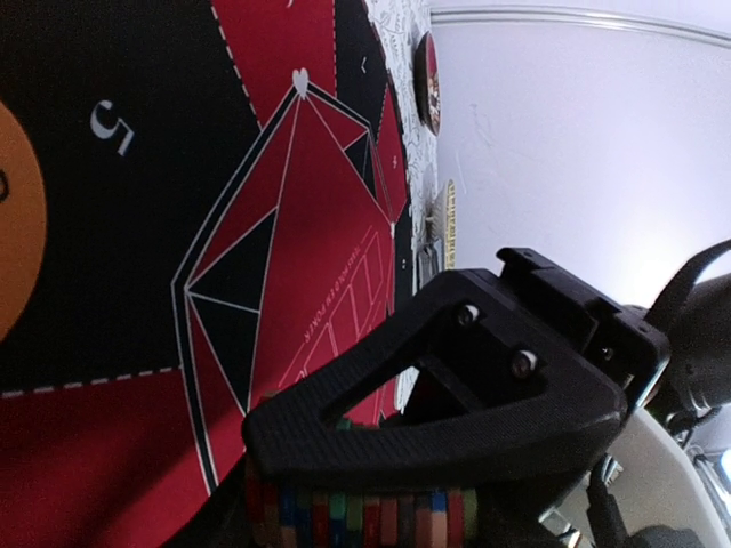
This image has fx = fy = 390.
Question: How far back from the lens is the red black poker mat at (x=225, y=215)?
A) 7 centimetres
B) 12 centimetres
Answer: B

